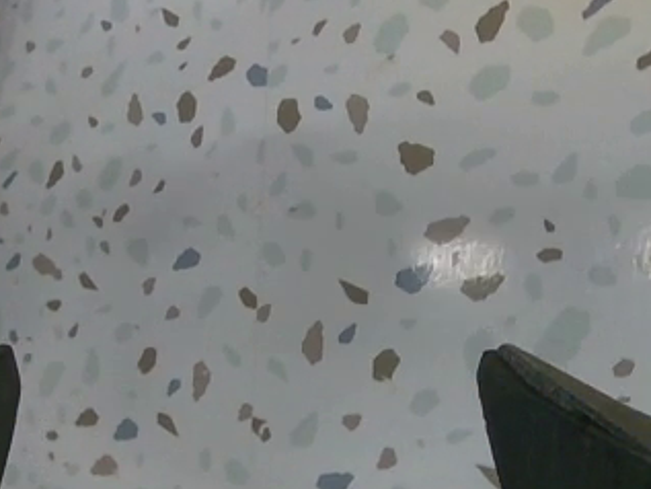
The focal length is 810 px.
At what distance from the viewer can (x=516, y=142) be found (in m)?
0.361

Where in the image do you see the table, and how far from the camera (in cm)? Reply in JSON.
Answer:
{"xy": [247, 358], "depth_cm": 41.4}

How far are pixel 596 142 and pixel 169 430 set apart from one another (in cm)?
25.8

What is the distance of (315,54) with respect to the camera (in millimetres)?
422

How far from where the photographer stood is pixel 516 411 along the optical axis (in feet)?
0.441

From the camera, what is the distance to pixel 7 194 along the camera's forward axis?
20.91 inches

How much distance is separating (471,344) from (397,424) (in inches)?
1.96

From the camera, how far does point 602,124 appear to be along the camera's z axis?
344 mm

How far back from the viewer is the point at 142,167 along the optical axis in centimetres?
47.1

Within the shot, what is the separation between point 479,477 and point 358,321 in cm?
8.9

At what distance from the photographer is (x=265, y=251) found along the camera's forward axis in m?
0.418

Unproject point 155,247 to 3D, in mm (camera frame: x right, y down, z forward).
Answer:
(-98, 2, 456)

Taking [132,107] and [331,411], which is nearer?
[331,411]

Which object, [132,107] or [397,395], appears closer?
[397,395]

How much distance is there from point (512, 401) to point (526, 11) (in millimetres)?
272

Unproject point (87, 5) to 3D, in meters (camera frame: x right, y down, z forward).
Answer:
(-0.156, -0.156, 0.519)

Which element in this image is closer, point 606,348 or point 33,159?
point 606,348

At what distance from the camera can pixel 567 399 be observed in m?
0.116
